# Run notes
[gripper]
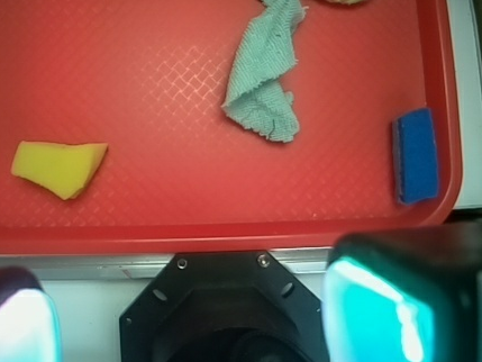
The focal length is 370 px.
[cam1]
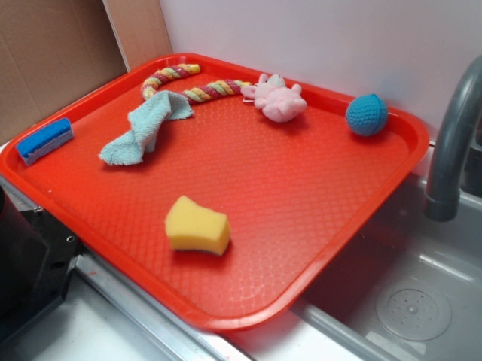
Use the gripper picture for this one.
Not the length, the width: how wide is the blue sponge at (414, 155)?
Roughly 3.2 cm.
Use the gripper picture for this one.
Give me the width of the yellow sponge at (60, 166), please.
Roughly 3.7 cm.
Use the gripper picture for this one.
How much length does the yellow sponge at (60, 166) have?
Roughly 5.9 cm.
